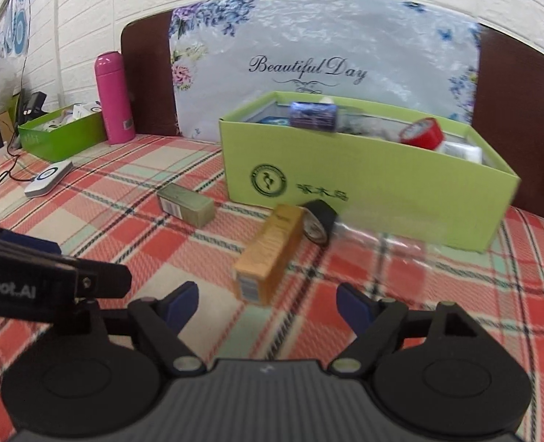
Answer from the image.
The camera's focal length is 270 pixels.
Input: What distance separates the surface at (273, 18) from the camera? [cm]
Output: 30.9
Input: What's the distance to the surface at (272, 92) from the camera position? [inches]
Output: 13.4
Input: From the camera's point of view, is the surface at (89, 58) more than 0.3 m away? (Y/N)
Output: Y
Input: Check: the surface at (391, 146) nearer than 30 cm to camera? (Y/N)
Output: Y
